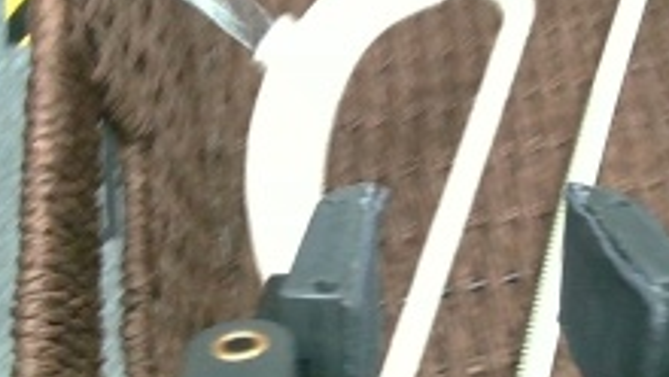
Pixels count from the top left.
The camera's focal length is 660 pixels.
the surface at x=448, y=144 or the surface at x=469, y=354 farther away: the surface at x=448, y=144
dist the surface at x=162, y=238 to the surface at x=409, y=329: 9.1 cm
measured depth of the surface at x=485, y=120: 26.5 cm
